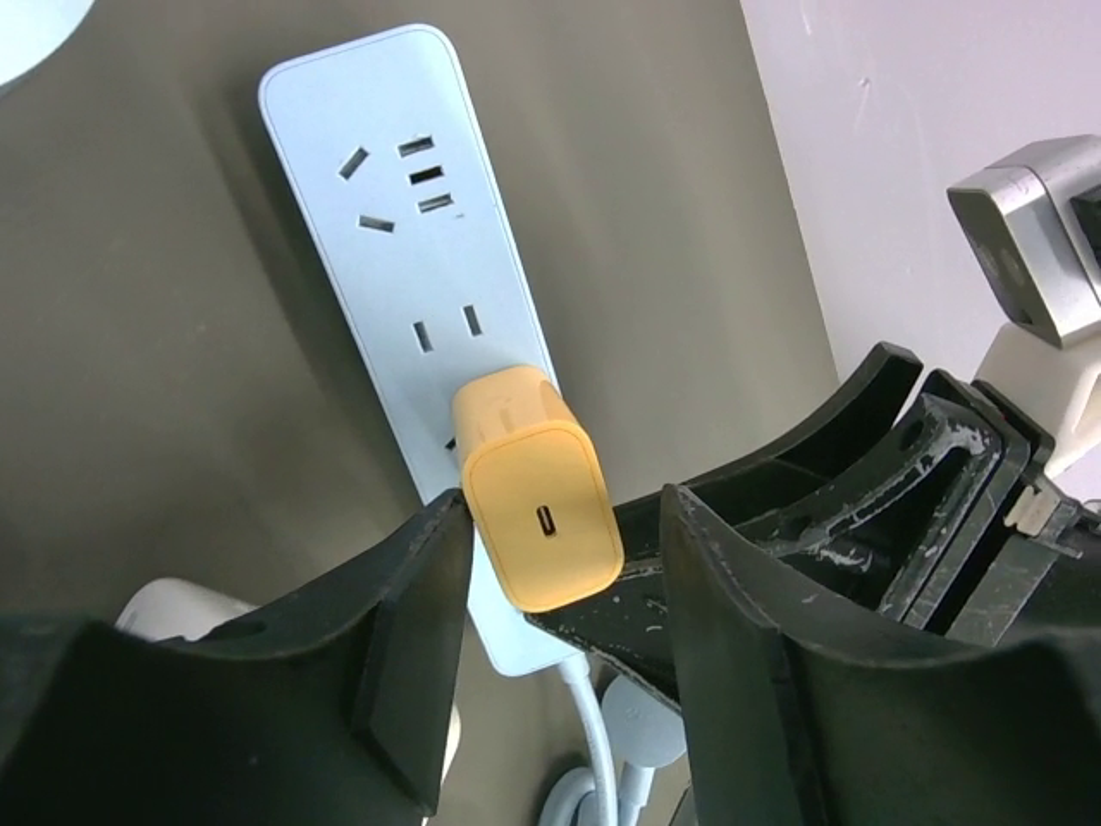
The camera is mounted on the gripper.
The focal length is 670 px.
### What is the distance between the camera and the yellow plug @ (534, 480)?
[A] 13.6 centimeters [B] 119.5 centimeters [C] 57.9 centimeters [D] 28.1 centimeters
A

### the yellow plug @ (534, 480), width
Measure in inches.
1.1 inches.

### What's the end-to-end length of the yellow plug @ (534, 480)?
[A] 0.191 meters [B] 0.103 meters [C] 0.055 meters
C

